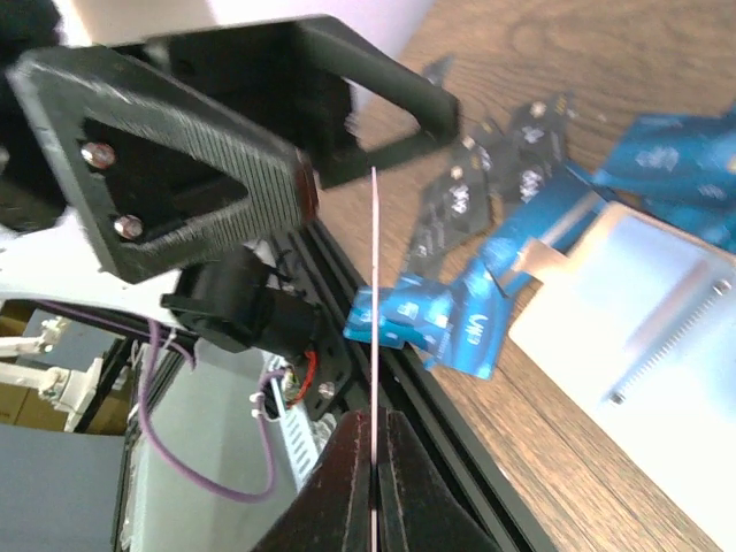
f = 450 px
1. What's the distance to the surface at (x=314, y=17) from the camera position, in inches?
about 6.5 inches
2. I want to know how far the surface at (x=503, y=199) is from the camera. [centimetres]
about 34.8 centimetres
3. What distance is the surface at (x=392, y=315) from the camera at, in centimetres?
about 39.6 centimetres
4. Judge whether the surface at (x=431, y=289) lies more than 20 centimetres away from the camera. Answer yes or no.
yes
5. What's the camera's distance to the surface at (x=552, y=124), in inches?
about 13.3 inches
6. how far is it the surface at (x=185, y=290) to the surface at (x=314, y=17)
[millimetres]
about 277 millimetres
